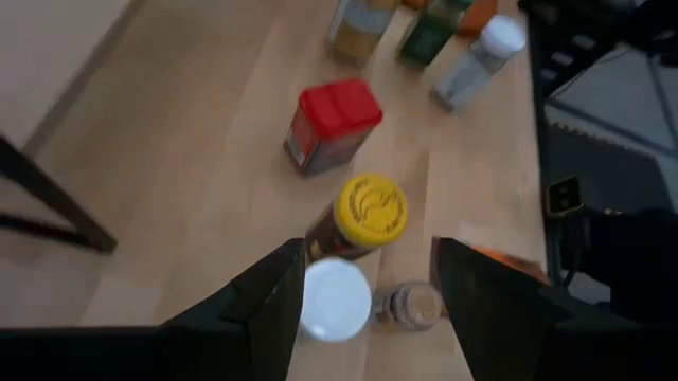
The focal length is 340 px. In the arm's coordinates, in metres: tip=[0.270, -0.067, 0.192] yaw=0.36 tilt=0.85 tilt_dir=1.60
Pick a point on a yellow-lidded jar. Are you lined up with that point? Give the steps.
Yellow-lidded jar: at (361, 223)
Where the gripper would land, going straight down: (271, 316)
Error right in the image ≈ 0.034 m
Error up in the image ≈ 0.045 m
Image right, in the arm's axes = (cos(yaw), sin(yaw)) = (cos(0.36), sin(0.36)) = (0.936, 0.352)
Image up, in the arm's axes = (-sin(yaw), cos(yaw)) = (-0.352, 0.936)
Move = error right × image right + error up × image up = 0.034 × (0.936, 0.352) + 0.045 × (-0.352, 0.936) = (0.016, 0.054) m
Goal = tip + move = (0.270, -0.067) + (0.016, 0.054) = (0.286, -0.013) m
Distance to move = √(0.016² + 0.054²) = 0.056 m
Lined up (within 0.02 m)? 0.056 ≥ 0.02, so no
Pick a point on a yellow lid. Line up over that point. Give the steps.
Yellow lid: at (371, 204)
Where the gripper would land, going straight down: (271, 316)
Error right in the image ≈ 0.041 m
Error up in the image ≈ 0.058 m
Image right, in the arm's axes = (cos(yaw), sin(yaw)) = (cos(0.36), sin(0.36)) = (0.936, 0.352)
Image up, in the arm's axes = (-sin(yaw), cos(yaw)) = (-0.352, 0.936)
Move = error right × image right + error up × image up = 0.041 × (0.936, 0.352) + 0.058 × (-0.352, 0.936) = (0.018, 0.069) m
Goal = tip + move = (0.270, -0.067) + (0.018, 0.069) = (0.288, 0.002) m
Distance to move = √(0.018² + 0.069²) = 0.071 m
Lined up already (within 0.02 m)? 0.071 ≥ 0.02, so no
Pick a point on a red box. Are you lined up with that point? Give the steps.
Red box: at (337, 115)
Where the gripper would land, going straight down: (271, 316)
Error right in the image ≈ 0.026 m
Error up in the image ≈ 0.142 m
Image right, in the arm's axes = (cos(yaw), sin(yaw)) = (cos(0.36), sin(0.36)) = (0.936, 0.352)
Image up, in the arm's axes = (-sin(yaw), cos(yaw)) = (-0.352, 0.936)
Move = error right × image right + error up × image up = 0.026 × (0.936, 0.352) + 0.142 × (-0.352, 0.936) = (-0.026, 0.142) m
Goal = tip + move = (0.270, -0.067) + (-0.026, 0.142) = (0.244, 0.075) m
Distance to move = √((-0.026)² + 0.142²) = 0.144 m
Lined up (within 0.02 m)? 0.144 ≥ 0.02, so no
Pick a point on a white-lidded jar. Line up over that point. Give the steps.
White-lidded jar: at (500, 42)
Where the gripper would land, going straight down: (271, 316)
Error right in the image ≈ 0.188 m
Error up in the image ≈ 0.253 m
Image right, in the arm's axes = (cos(yaw), sin(yaw)) = (cos(0.36), sin(0.36)) = (0.936, 0.352)
Image up, in the arm's axes = (-sin(yaw), cos(yaw)) = (-0.352, 0.936)
Move = error right × image right + error up × image up = 0.188 × (0.936, 0.352) + 0.253 × (-0.352, 0.936) = (0.087, 0.303) m
Goal = tip + move = (0.270, -0.067) + (0.087, 0.303) = (0.357, 0.236) m
Distance to move = √(0.087² + 0.303²) = 0.315 m
Lined up already (within 0.02 m)? 0.315 ≥ 0.02, so no
